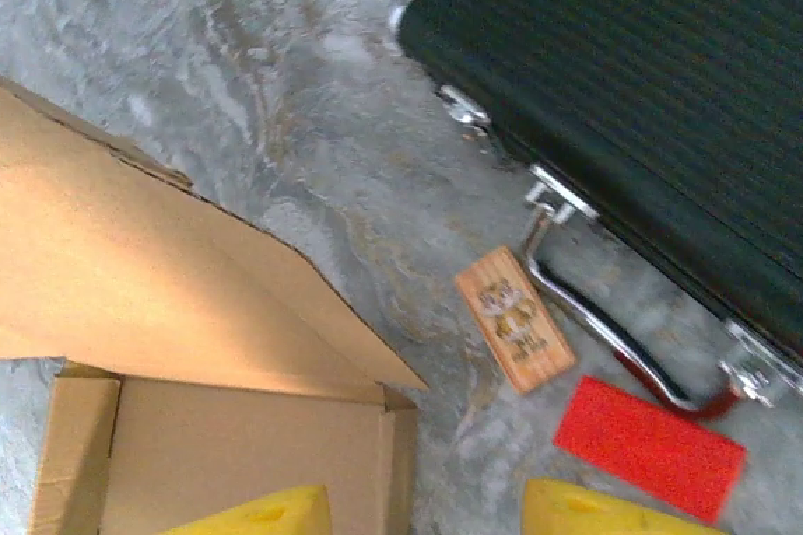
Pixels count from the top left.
[request] which way to nudge the arm for the red block, left or right
[reply] Right, that's it.
[request] Give the lateral move that would center the gripper on the black case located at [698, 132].
[reply] Roughly 8.7 centimeters right.
[request] vertical gripper-frame offset to the black case?
[reply] Offset is 4.7 centimeters up.
[request] Are the gripper fingertips closer than 20 centimeters to the wooden tag?
[reply] Yep
[request] gripper pushed 7 centimeters where it points... still short of the black case?
[reply] Yep
[request] How far forward must the end effector still travel before its fingertips come level with the red block?
[reply] Still 8.3 centimeters.
